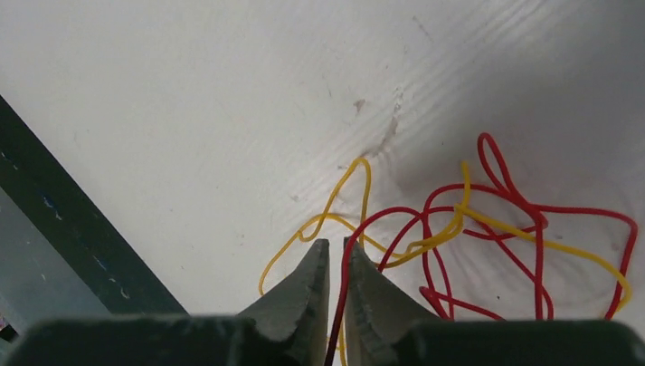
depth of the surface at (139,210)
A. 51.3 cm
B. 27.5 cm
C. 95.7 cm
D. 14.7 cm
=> B
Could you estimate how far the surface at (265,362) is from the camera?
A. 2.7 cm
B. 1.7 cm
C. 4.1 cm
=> C
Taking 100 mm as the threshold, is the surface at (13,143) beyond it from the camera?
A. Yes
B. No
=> A
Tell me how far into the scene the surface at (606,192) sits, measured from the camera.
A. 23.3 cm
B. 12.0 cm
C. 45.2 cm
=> B
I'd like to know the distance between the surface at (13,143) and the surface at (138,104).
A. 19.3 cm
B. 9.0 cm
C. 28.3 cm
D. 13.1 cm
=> A
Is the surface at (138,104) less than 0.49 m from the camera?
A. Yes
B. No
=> A
